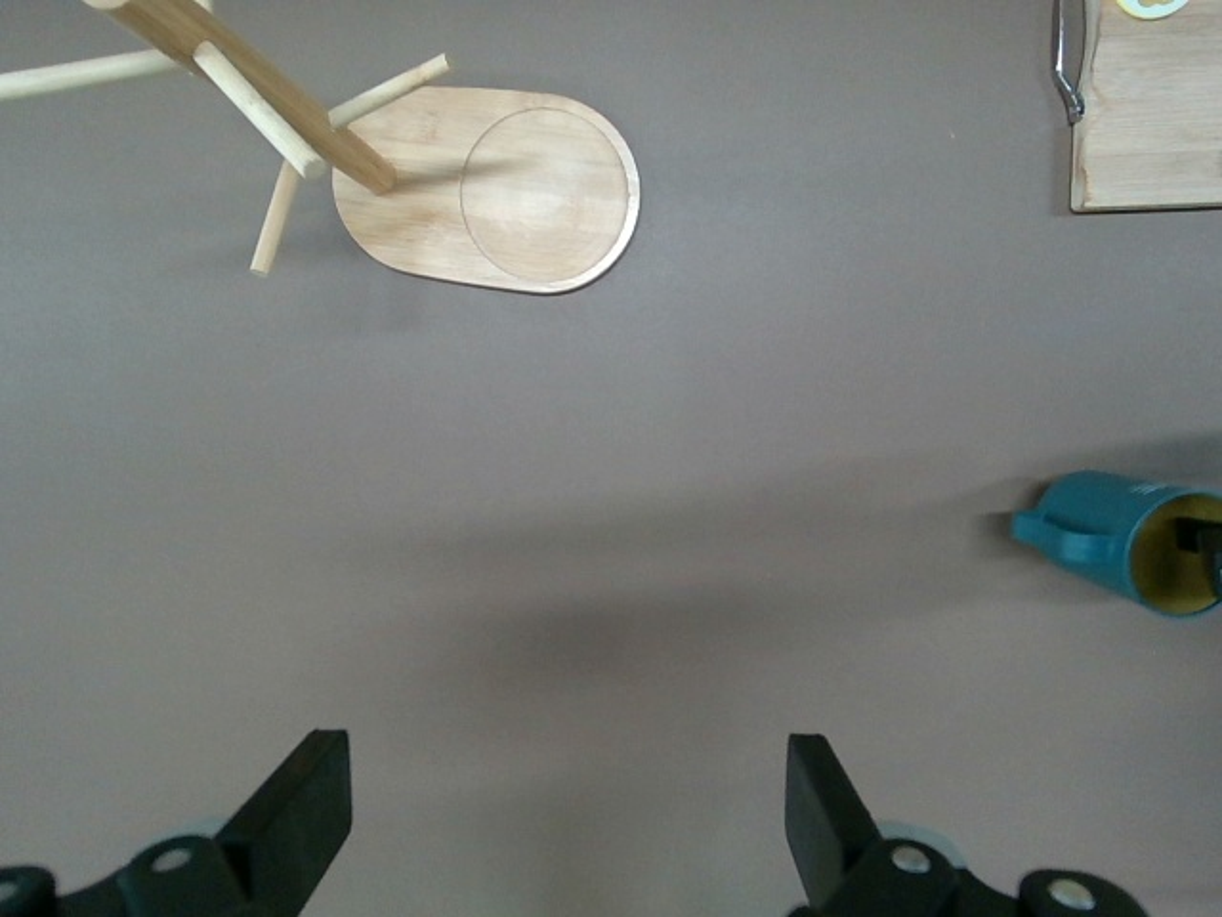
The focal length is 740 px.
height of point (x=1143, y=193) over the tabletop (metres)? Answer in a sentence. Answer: It's 0.016 m up.
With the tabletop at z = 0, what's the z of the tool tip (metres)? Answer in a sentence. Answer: The drop is 0.398 m.
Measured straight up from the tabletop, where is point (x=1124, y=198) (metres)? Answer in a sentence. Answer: It's 0.016 m up.
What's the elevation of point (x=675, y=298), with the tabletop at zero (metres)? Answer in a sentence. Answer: Its height is 0.000 m.
